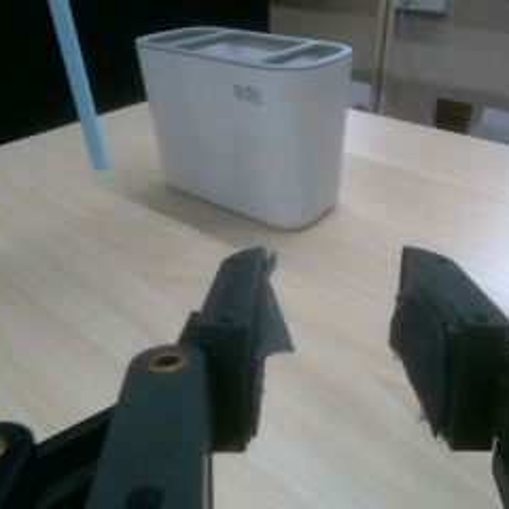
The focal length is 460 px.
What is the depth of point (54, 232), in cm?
32.8
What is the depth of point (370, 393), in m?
0.215
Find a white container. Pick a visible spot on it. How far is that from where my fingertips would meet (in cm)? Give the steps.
Where the fingertips would meet: at (328, 281), depth ≈ 11.2 cm
White container: at (247, 90), depth ≈ 27.5 cm
Forward = object depth − fingertip depth = 27.5 − 11.2 = 16.3 cm
Right of the fingertips ≈ -3.5 cm
Down from the fingertips ≈ -10.4 cm
Total distance = √(forward² + right² + down²) = √(16.3² + (-3.5)² + (-10.4)²) = 19.6 cm
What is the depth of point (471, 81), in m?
1.515
